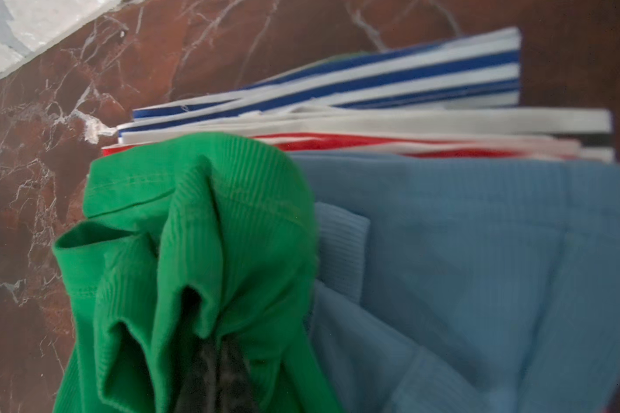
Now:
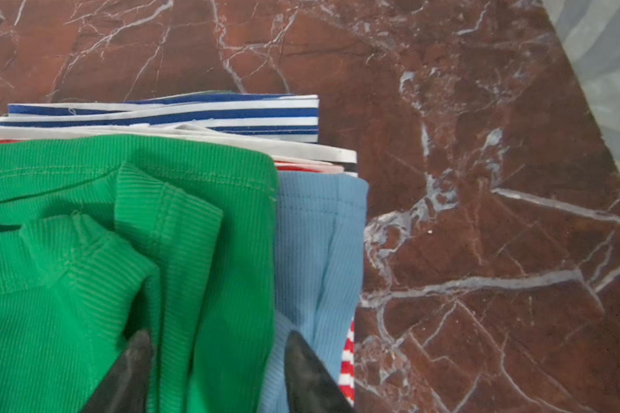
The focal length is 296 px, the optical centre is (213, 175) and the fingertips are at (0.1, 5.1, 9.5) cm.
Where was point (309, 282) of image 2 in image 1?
[505, 339]
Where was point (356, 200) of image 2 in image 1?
[614, 206]
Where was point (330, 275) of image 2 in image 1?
[552, 328]
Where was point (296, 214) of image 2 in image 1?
[476, 227]
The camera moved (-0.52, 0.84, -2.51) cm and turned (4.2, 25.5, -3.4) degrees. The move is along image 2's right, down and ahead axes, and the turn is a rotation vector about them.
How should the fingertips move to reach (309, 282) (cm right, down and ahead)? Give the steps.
Match in image 1: (505, 339)
Lens distortion: small
Corrected for the turn = (505, 339) rotated by (-4.2, -25.5, 3.4) degrees = (314, 333)
Shift in y = 333 - 282 = 51 px
Pixels from centre = 333 - 175 = 158 px
Depth = (focal length * move down - pixels from centre * move ahead) / shift = (296 * 0.84 - 158 * (-2.51)) / 51 = (248.64 - (-396.58)) / 51 = 645.22 / 51 = 12.7 cm
Right of the camera ~ 4.1 cm
Down from the camera ~ 4.3 cm
Offset = (right, down, depth) - fingertips = (4.1, 4.3, 12.7) - (0.1, 5.1, 9.5) = (4.0, -0.8, 3.2) cm
Between the fingers? no
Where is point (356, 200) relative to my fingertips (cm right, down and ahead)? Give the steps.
Match in image 1: (614, 206)
Lens distortion: small
Corrected for the turn = (614, 206) rotated by (-4.2, -25.5, 3.4) degrees = (371, 228)
Shift in y = 228 - 200 = 28 px
Pixels from centre = 228 - 175 = 53 px
Depth = (focal length * move down - pixels from centre * move ahead) / shift = (296 * 0.84 - 53 * (-2.51)) / 28 = (248.64 - (-133.03)) / 28 = 381.67 / 28 = 13.6 cm
Right of the camera = (x - centre x) * depth / focal length = (356 - 213) * 13.6 / 296 = 6.6 cm
Down from the camera = (y - centre y) * depth / focal length = (200 - 175) * 13.6 / 296 = 1.1 cm
Offset = (right, down, depth) - fingertips = (6.6, 1.1, 13.6) - (0.1, 5.1, 9.5) = (6.5, -4.0, 4.1) cm
Between the fingers? no
